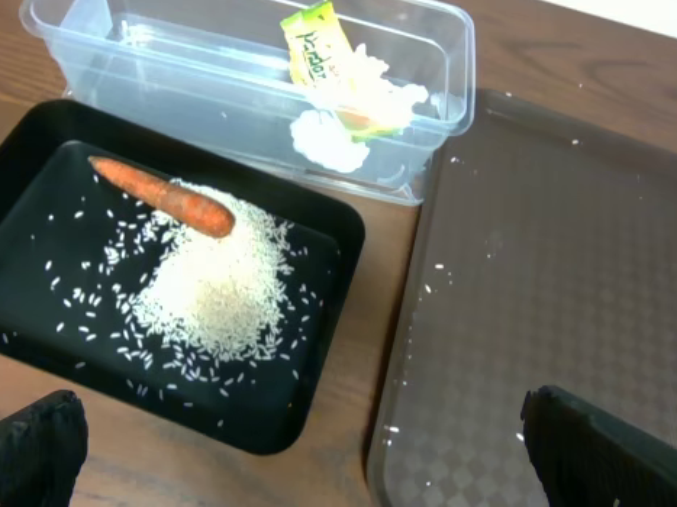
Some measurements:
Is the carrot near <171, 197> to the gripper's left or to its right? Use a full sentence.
To bring the tool in line with the carrot near <171, 197>, nudge it left.

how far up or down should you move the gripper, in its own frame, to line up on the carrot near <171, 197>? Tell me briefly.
Go 5.0 centimeters down.

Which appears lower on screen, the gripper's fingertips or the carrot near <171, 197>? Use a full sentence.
The gripper's fingertips are lower in the 2D image.

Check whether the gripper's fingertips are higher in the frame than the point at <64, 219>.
Nope.

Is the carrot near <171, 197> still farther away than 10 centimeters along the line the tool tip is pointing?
Yep

